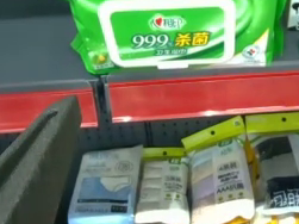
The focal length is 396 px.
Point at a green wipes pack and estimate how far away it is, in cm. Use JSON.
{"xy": [170, 10], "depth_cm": 32.5}
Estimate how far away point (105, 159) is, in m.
0.792
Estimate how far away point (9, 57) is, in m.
0.418
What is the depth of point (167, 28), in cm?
33.6
